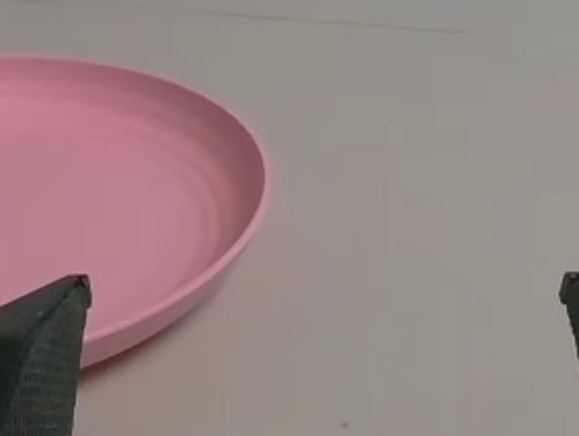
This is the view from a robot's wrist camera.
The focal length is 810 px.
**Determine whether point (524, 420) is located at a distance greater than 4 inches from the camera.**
yes

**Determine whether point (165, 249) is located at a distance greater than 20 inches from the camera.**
no

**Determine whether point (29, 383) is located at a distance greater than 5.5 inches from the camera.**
no

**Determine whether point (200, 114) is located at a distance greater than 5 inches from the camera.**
yes

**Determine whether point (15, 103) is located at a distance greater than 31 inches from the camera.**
no

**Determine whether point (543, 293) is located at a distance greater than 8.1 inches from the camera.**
yes

